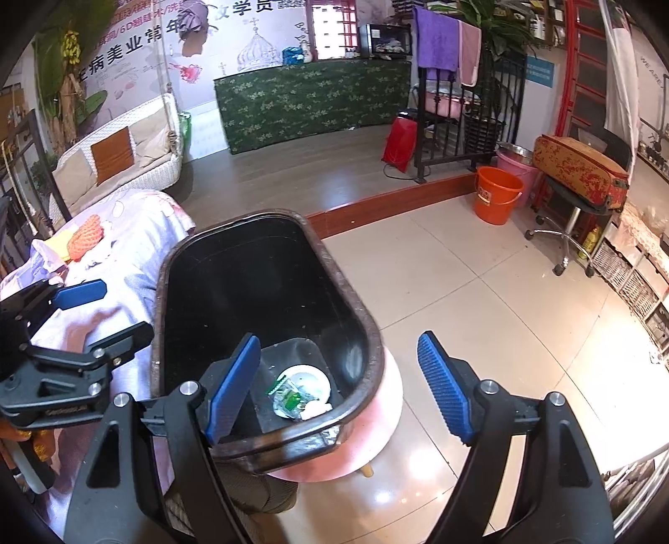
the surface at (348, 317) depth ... 23.6 centimeters
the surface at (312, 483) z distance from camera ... 52.3 centimeters
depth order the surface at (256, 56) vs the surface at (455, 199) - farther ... The surface at (256, 56)
